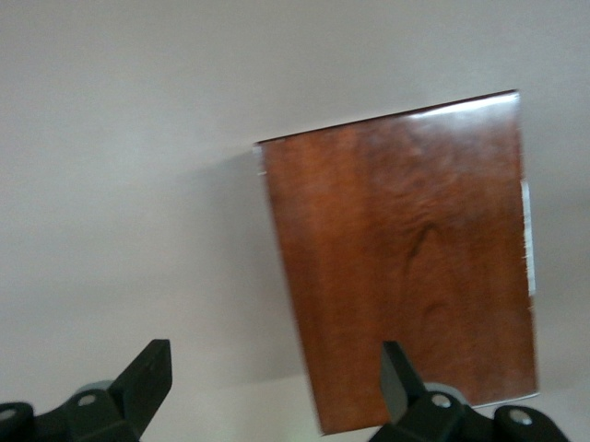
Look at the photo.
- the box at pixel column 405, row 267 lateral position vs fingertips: right 12.3cm
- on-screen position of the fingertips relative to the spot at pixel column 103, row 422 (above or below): above
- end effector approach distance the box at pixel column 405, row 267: 21.3cm
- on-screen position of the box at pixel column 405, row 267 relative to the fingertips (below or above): above
